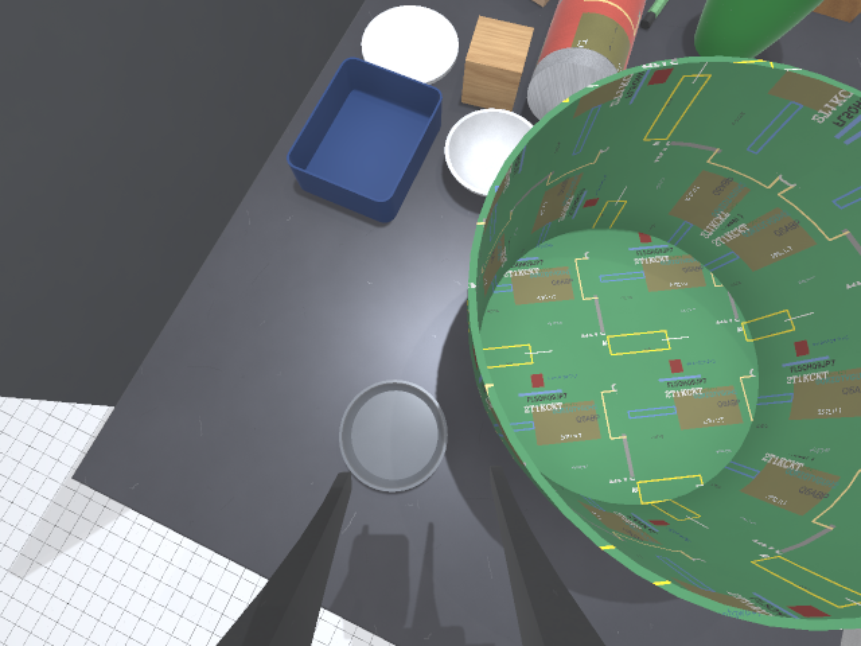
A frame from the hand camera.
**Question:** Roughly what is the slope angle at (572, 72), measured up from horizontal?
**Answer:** 90 degrees.

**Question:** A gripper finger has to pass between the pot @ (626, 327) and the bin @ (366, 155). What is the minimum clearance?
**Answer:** 9.3 centimetres.

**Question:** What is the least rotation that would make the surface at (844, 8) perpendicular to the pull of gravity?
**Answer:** 90 degrees.

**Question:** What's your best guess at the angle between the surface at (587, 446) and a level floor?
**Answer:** 0 degrees.

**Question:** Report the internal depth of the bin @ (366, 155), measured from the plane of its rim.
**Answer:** 3.2 centimetres.

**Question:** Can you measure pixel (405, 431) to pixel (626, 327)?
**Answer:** 18.3 centimetres.

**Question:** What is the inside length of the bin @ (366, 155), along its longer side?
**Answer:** 10.8 centimetres.

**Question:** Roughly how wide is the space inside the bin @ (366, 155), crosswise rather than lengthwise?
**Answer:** 8.5 centimetres.

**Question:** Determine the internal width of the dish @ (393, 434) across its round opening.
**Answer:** 7.1 centimetres.

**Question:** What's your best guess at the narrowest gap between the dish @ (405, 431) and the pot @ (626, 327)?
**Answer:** 2.9 centimetres.

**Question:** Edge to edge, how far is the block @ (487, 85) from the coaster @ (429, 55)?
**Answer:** 1.6 centimetres.

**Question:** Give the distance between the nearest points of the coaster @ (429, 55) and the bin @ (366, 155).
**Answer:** 1.4 centimetres.

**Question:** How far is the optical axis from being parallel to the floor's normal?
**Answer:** 14 degrees.

